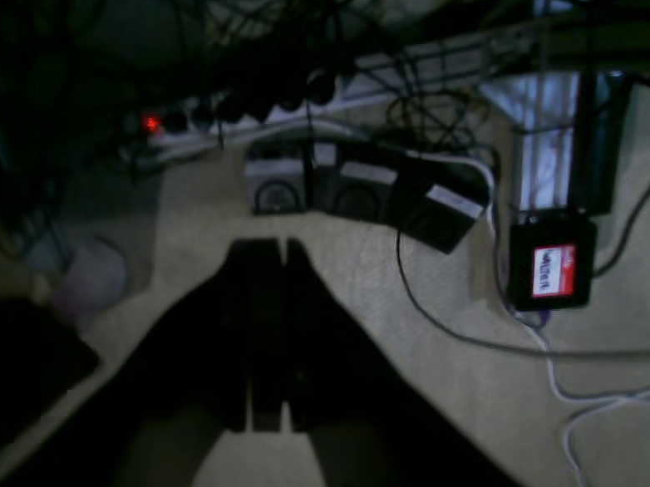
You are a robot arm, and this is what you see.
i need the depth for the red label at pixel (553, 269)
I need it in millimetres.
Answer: Roughly 619 millimetres
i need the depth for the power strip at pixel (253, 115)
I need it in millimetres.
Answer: Roughly 614 millimetres
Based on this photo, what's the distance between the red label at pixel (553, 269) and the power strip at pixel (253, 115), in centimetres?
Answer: Roughly 46.2 centimetres
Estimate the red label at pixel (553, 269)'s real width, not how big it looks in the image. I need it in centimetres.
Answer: Roughly 5.4 centimetres
